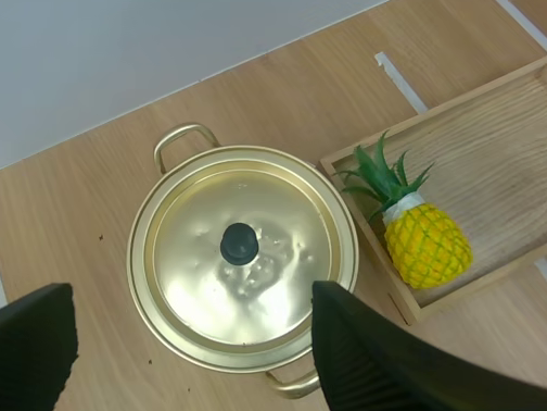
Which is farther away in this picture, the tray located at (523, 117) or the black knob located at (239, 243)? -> The tray.
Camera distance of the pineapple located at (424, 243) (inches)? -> I'd estimate 12.4 inches.
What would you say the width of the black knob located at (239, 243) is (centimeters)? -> About 2.6 centimeters, judging by the image.
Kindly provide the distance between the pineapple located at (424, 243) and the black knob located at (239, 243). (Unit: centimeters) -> Approximately 14.2 centimeters.
